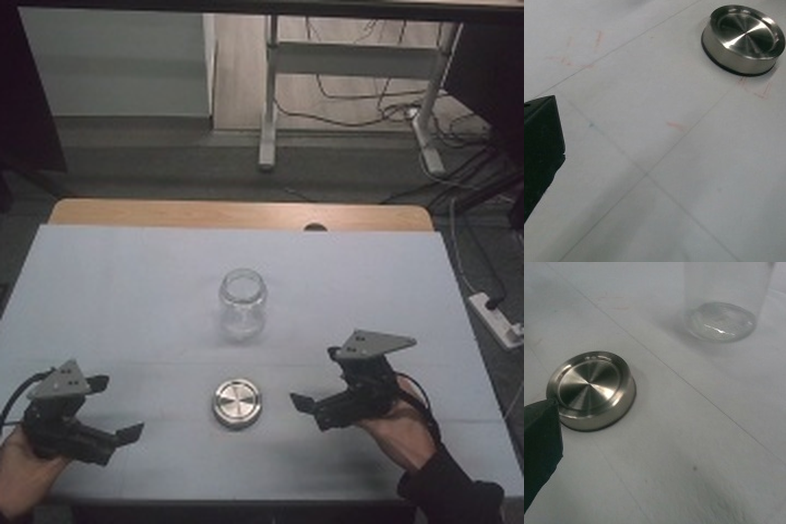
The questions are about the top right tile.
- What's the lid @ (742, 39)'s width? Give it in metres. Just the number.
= 0.066
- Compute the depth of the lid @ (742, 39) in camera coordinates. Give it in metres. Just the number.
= 0.208
